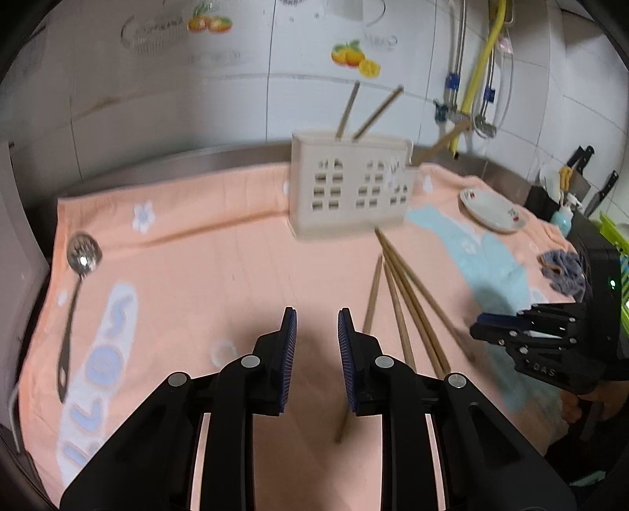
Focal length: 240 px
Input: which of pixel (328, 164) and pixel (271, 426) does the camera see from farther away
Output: Pixel (328, 164)
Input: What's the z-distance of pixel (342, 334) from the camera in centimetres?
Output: 10.4 centimeters
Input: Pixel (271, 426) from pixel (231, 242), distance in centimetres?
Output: 24.4 centimeters
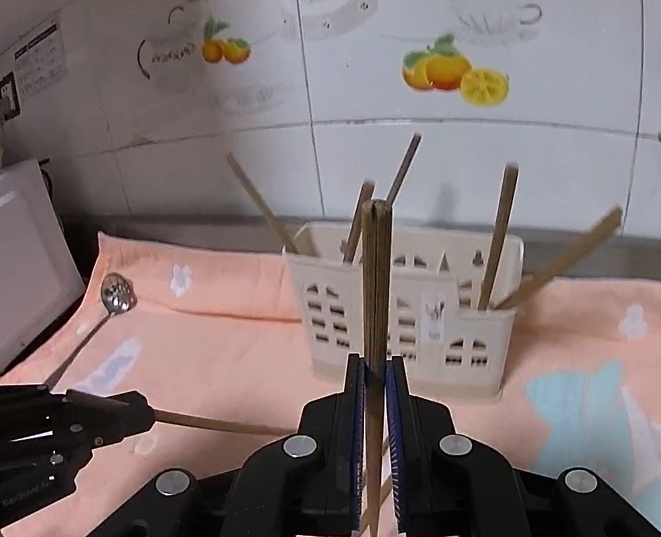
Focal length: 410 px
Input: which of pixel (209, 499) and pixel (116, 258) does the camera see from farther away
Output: Pixel (116, 258)
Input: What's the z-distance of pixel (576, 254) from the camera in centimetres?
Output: 22.6 centimeters
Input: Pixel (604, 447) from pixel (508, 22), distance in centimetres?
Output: 38.5 centimeters
